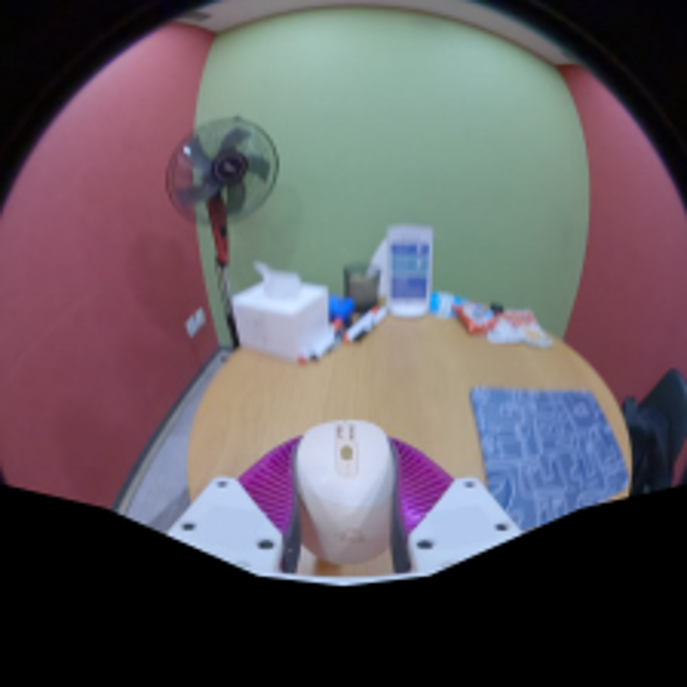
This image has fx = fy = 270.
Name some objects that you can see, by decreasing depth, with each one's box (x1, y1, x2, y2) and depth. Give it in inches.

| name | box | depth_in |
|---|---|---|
| white wall socket | [187, 307, 205, 337] | 56.7 |
| black standing fan | [166, 117, 279, 347] | 27.6 |
| blue object | [429, 291, 466, 319] | 26.0 |
| blue object | [328, 294, 356, 325] | 22.0 |
| red snack packet | [454, 301, 497, 334] | 21.9 |
| white tissue box | [233, 282, 328, 362] | 17.4 |

